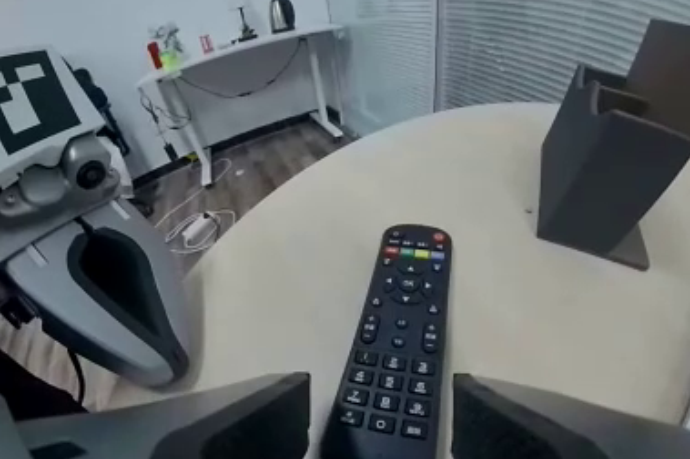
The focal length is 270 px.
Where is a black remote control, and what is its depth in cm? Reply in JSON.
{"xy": [379, 447], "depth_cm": 9.1}
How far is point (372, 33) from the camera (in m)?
1.225
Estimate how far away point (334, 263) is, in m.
0.184
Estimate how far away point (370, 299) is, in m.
0.142
